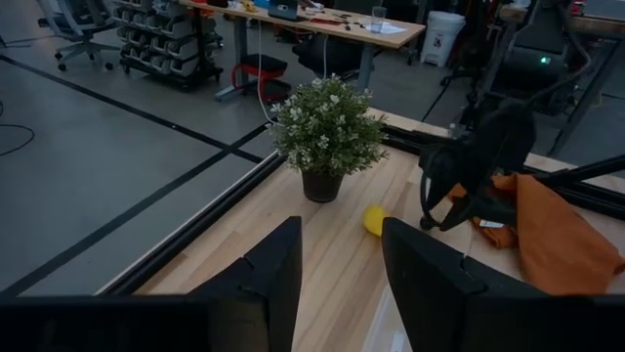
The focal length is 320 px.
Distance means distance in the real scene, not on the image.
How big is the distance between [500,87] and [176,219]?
1.70m

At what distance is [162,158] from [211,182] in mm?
454

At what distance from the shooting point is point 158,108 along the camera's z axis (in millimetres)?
2775

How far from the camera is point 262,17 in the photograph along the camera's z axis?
232.6cm

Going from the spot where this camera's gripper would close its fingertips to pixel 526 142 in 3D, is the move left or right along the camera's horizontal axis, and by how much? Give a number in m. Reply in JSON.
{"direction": "right", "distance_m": 0.234}

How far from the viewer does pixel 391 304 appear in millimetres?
435

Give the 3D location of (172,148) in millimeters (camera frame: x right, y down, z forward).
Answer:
(-1039, -224, 2296)

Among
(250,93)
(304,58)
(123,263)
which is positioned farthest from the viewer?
(250,93)

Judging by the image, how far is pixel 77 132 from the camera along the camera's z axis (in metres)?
2.37

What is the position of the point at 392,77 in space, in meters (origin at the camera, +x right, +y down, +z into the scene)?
(0.968, -1.269, 3.959)

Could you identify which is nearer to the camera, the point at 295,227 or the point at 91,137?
the point at 295,227

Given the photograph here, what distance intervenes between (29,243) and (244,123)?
1.59m

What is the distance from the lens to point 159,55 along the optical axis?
305.3cm

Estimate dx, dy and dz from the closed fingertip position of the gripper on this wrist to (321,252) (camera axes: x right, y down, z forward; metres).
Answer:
(0.001, 0.097, 0.390)

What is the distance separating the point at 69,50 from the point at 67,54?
0.05 metres

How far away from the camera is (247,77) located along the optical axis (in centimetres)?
317.3

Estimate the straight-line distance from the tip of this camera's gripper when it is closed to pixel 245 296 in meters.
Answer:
0.06

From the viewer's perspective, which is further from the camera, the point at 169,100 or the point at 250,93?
the point at 250,93

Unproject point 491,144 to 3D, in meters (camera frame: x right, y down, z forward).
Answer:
(0.214, -0.042, 0.379)

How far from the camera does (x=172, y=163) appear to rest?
7.028 ft

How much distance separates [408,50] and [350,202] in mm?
4788

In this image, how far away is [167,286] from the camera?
43.0 cm

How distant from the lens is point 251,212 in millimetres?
560

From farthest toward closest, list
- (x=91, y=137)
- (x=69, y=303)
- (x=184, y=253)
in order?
(x=91, y=137) > (x=184, y=253) > (x=69, y=303)

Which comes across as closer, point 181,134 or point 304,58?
point 181,134

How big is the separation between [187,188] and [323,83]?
1664 millimetres

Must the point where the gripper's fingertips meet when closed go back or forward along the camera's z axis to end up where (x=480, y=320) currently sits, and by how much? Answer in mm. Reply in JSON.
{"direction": "back", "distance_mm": 55}
